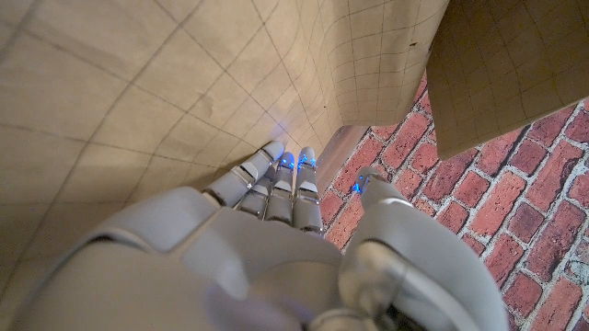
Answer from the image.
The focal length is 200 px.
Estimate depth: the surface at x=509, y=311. In this image, the depth of the surface at x=509, y=311 is roughly 463 mm.
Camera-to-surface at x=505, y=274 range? Relative to the camera, the surface at x=505, y=274 sits at a depth of 483 mm.
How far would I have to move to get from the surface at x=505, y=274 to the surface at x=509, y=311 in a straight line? The estimated distance from the surface at x=509, y=311 to the surface at x=505, y=274 is 72 mm.
